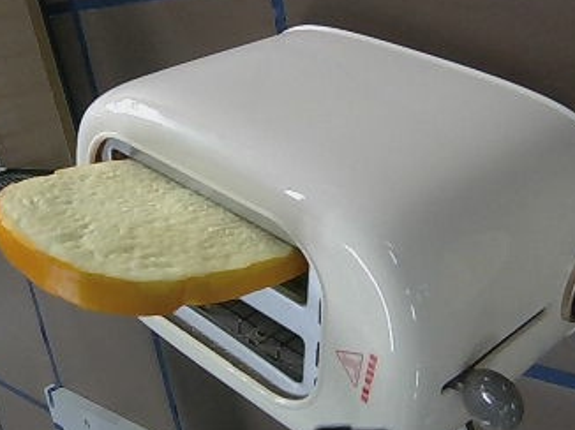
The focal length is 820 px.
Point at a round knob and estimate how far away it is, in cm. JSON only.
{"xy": [491, 397], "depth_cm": 30.3}
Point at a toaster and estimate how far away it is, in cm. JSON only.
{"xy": [448, 201], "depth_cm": 30.4}
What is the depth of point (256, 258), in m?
0.310
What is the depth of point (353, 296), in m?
0.296
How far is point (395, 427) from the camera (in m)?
0.305
